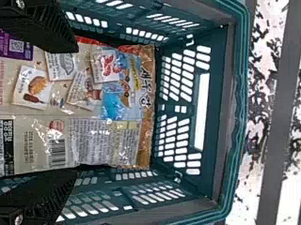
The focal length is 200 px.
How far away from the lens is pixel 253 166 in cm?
167.4

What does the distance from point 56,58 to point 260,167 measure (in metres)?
1.903

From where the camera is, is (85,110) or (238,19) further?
(85,110)

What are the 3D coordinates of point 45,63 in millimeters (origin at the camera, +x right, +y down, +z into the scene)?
(-113, -53, 221)

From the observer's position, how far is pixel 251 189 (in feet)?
5.530

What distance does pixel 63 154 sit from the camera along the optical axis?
0.235 m

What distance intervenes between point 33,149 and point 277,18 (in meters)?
2.027

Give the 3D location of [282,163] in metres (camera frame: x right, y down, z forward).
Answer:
(1.240, 0.482, 1.877)

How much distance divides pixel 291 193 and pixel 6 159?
2.484 m

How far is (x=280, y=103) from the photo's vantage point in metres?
1.780

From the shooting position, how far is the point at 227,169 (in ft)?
0.641

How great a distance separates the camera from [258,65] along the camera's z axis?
5.213ft

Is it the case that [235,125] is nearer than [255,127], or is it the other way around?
[235,125]

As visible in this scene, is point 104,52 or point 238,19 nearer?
point 238,19

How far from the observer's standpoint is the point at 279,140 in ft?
5.981

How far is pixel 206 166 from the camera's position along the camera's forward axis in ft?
0.722

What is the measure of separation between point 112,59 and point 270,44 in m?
1.805
